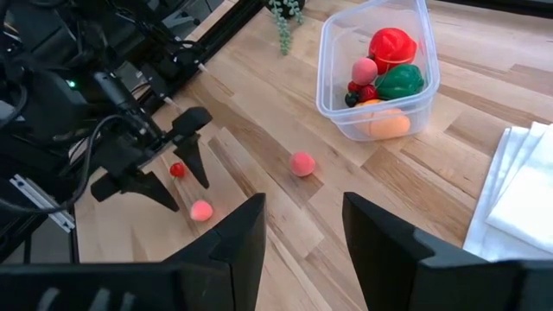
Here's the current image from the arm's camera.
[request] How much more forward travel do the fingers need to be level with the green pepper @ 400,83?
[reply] Approx. 23.6 cm.
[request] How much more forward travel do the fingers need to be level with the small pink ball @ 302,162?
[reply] Approx. 24.0 cm.
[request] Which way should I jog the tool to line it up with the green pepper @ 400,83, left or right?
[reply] Right for the green pepper @ 400,83.
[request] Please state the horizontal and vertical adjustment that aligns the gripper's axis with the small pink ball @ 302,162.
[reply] You'd move 1.5 cm to the right and 8.0 cm down.
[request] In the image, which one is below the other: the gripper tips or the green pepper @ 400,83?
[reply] In the image, the gripper tips are below the green pepper @ 400,83.
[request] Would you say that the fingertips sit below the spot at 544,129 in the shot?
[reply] Yes.
